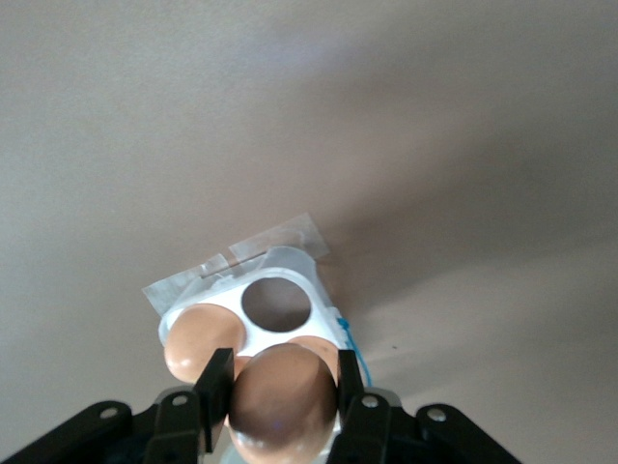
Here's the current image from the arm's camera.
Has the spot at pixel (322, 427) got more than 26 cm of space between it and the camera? No.
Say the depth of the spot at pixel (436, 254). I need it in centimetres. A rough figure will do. 23 cm.
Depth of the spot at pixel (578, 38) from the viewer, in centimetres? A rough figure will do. 18 cm.
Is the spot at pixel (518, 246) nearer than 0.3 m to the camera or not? Yes.
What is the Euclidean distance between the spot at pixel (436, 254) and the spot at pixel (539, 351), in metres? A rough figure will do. 0.11 m.
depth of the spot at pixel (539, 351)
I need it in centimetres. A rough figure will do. 26 cm.
